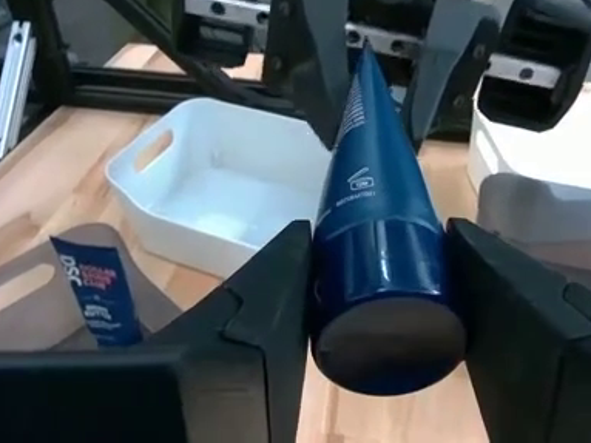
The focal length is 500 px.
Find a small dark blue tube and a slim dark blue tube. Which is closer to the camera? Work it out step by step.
Small dark blue tube: at (91, 263), depth ≈ 30.2 cm
Slim dark blue tube: at (386, 335), depth ≈ 8.5 cm
Comparison: 8.5 < 30.2
Answer: slim dark blue tube
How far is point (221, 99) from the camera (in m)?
0.58
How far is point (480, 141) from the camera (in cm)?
48.3
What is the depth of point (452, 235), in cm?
10.5
